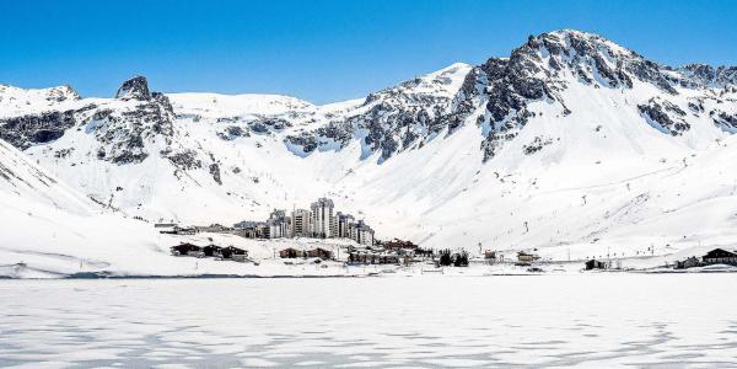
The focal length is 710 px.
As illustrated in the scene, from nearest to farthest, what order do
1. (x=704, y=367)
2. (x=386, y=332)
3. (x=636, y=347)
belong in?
(x=704, y=367) → (x=636, y=347) → (x=386, y=332)

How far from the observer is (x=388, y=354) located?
24.9 metres

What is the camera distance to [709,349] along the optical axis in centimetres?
2534

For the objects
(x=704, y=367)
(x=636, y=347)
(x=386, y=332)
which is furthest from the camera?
(x=386, y=332)

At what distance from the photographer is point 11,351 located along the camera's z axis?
24.2 meters

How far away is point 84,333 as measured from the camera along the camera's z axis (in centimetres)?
3080

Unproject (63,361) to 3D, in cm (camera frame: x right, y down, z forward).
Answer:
(-957, 553, 2242)

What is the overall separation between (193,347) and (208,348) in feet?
2.31

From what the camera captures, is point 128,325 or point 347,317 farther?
point 347,317

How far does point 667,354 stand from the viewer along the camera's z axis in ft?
79.4

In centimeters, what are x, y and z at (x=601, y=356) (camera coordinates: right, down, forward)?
(790, 581, 2425)

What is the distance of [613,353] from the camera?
81.6 ft

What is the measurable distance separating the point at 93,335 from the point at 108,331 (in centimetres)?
176

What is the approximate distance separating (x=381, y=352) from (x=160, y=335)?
35.4 feet

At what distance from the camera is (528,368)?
70.5 feet

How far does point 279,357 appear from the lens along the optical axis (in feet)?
78.6

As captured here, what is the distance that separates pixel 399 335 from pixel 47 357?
1480 centimetres

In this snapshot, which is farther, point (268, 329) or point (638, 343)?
point (268, 329)

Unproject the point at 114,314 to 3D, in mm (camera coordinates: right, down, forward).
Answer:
(-15333, 7834, 43219)

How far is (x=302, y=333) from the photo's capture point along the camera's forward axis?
32.2 m

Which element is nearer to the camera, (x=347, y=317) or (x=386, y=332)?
(x=386, y=332)

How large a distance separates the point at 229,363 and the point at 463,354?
8.05 meters

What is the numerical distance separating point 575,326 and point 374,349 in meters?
13.9
